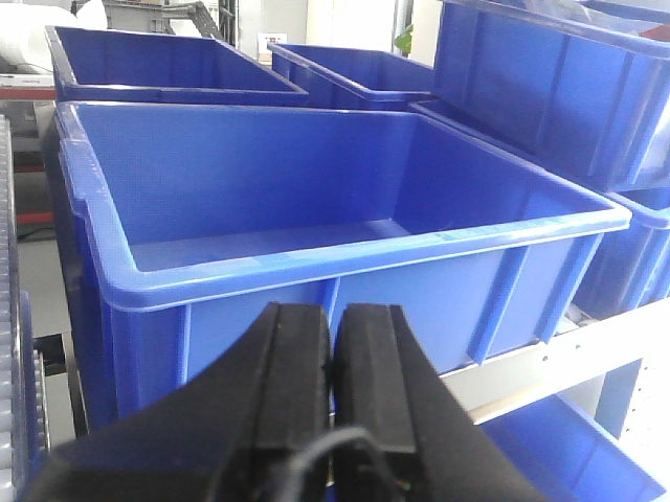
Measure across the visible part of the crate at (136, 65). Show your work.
True span ≈ 30.7 cm
Edges: (54, 64), (265, 68)
Apparent span = √((265 − 54)² + (68 − 64)²) = 211 px
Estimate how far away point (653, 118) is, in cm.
55.1
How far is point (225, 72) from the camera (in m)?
1.029
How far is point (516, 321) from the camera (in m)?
0.510
